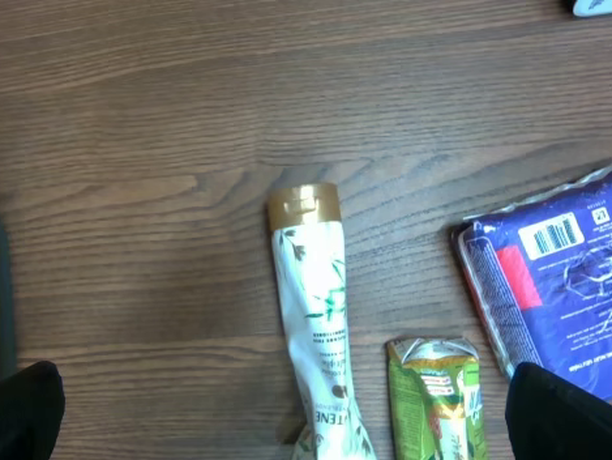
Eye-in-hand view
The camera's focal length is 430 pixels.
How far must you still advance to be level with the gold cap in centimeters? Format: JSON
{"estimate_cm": 17.8}

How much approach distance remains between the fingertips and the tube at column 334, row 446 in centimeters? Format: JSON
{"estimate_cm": 9.8}

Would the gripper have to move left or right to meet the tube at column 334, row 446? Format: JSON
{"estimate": "right"}

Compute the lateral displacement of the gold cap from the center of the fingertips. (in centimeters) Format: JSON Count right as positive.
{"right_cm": 1.7}

